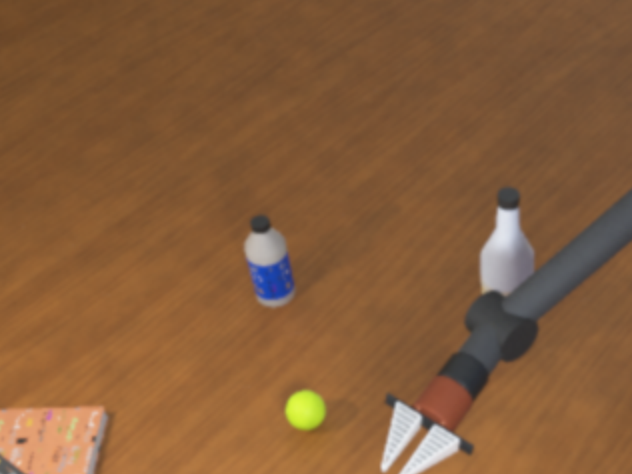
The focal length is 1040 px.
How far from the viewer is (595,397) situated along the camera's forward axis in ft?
4.898

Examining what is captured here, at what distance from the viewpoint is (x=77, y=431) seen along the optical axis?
1544mm

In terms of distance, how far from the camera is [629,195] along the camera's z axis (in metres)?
1.198

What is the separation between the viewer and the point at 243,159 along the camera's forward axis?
2007 mm

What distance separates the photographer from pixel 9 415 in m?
1.583

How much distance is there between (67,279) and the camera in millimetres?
1822

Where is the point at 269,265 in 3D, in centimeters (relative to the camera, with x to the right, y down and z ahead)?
(-7.1, 4.5, 165.0)

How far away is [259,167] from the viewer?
6.510ft

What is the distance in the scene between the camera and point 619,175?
184.9 centimetres

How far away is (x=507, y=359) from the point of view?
4.100 ft
